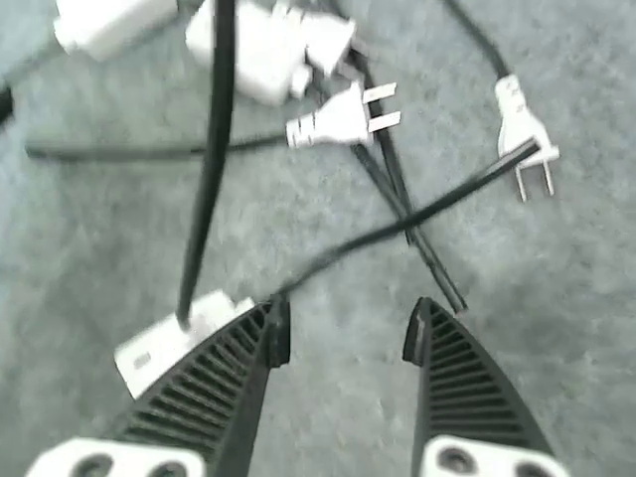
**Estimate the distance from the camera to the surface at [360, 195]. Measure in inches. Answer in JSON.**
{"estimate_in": 8.0}

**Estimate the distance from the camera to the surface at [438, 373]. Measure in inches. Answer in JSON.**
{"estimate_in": 3.8}

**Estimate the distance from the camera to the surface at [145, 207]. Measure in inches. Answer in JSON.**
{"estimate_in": 8.3}

